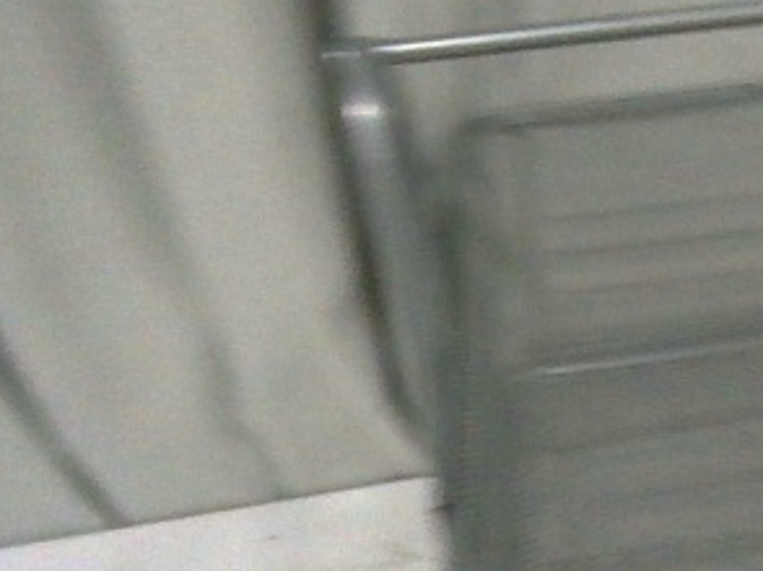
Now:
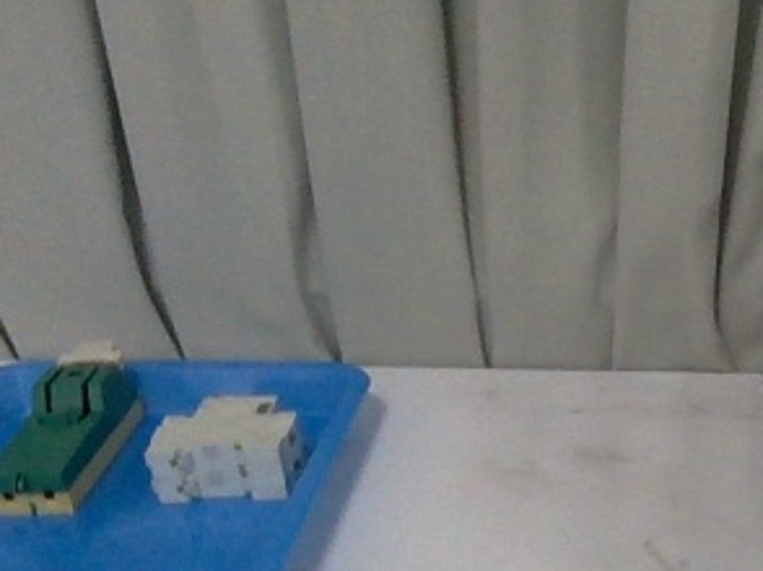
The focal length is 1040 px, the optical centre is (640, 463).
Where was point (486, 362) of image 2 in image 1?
[106, 519]
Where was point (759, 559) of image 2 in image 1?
out of view
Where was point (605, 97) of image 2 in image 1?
[134, 159]
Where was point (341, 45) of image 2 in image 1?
out of view
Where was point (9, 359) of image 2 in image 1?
out of view
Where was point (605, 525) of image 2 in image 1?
out of view
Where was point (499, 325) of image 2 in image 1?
[102, 484]
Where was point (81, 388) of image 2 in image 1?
out of view
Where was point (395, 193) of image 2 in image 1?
out of view
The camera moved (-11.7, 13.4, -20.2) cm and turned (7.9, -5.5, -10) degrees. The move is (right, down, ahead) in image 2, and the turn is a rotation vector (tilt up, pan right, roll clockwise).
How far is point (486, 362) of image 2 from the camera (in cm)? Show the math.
In image 1: (106, 519)
Lens distortion: small
With the camera's turn undone = (106, 519) rotated by (-7.9, 5.5, 10) degrees = (208, 576)
Parallax in x = 208 − 486 = -278 px
Pixels from centre = 208 − 640 = -432 px
Depth = (focal length × move right − pixels from centre × move ahead) / parallax = (1040 × (-11.7) − (-432) × (-20.2)) / (-278) = (-12168 − 8726.4) / (-278) = -20894.4 / (-278) = 75.2 cm
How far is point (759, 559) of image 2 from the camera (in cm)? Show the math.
In image 1: out of view, so can't triangulate
Depth ≈ 56.1 cm
